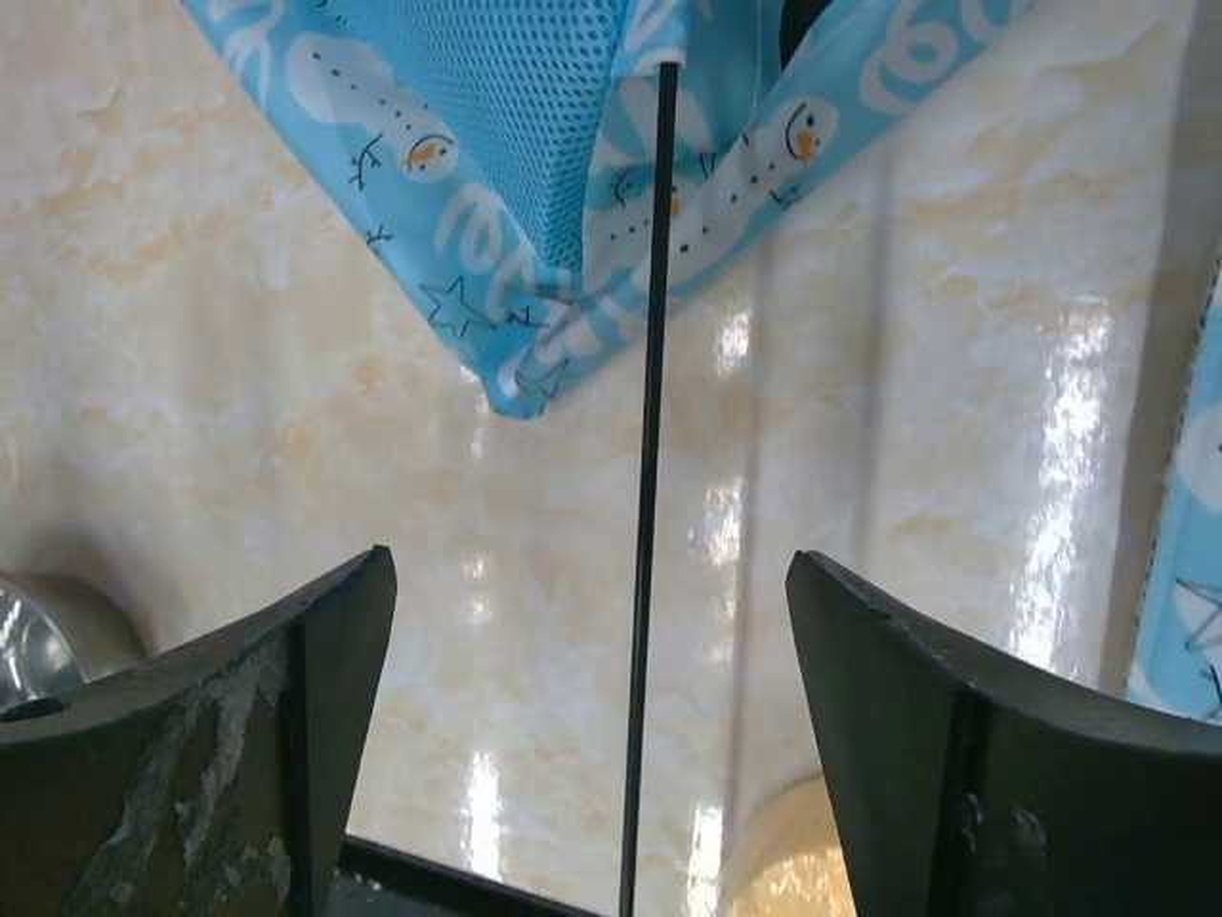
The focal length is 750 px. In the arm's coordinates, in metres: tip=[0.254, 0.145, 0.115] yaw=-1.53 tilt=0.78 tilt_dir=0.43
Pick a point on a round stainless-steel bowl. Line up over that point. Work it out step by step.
Round stainless-steel bowl: at (65, 639)
Spot straight below the gripper: (707, 479)
Error right in the picture ≈ -0.263 m
Error up in the picture ≈ -0.081 m
Picture right, in the arm's axes = (cos(yaw), sin(yaw)) = (cos(-1.53), sin(-1.53)) = (0.041, -0.999)
Picture up, in the arm's axes = (-sin(yaw), cos(yaw)) = (0.999, 0.041)
Move = error right * picture right + error up * picture up = -0.263 * (0.041, -0.999) + (-0.081) * (0.999, 0.041) = (-0.092, 0.259) m
New position = tip + move = (0.254, 0.145) + (-0.092, 0.259) = (0.162, 0.404) m
Length of the move = sqrt((-0.092)^2 + 0.259^2) = 0.275 m
Already lined up (within 0.02 m)? 0.275 >= 0.02, so no
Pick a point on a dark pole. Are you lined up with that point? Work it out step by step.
Dark pole: at (669, 85)
Spot straight below the gripper: (707, 479)
Error right in the picture ≈ 0.004 m
Error up in the picture ≈ 0.099 m
Picture right, in the arm's axes = (cos(yaw), sin(yaw)) = (cos(-1.53), sin(-1.53)) = (0.041, -0.999)
Picture up, in the arm's axes = (-sin(yaw), cos(yaw)) = (0.999, 0.041)
Move = error right * picture right + error up * picture up = 0.004 * (0.041, -0.999) + 0.099 * (0.999, 0.041) = (0.099, 0.000) m
New position = tip + move = (0.254, 0.145) + (0.099, 0.000) = (0.353, 0.145) m
Length of the move = sqrt(0.099^2 + 0.000^2) = 0.099 m
Lined up (within 0.02 m)? 0.099 >= 0.02, so no
